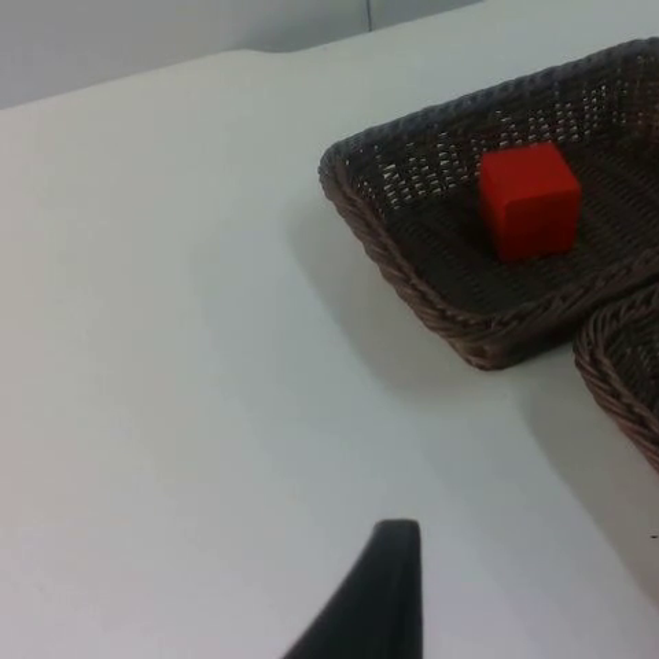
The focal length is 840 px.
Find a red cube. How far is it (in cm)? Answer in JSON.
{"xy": [529, 188], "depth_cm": 50.6}
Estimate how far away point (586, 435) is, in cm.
47.1
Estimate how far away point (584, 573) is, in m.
0.42
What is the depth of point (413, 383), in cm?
49.6
